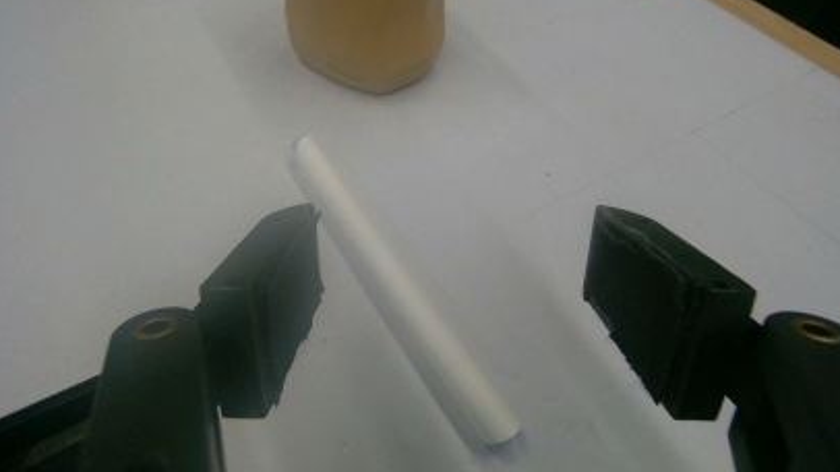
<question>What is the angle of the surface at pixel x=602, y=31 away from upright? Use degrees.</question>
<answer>90 deg</answer>
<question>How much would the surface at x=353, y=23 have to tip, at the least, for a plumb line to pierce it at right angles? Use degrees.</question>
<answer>85 deg</answer>
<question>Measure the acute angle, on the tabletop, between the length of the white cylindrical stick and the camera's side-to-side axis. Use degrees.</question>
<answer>57 deg</answer>
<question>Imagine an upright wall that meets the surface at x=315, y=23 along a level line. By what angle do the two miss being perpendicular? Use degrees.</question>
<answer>86 deg</answer>
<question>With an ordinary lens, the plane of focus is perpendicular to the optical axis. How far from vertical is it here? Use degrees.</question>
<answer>55 deg</answer>
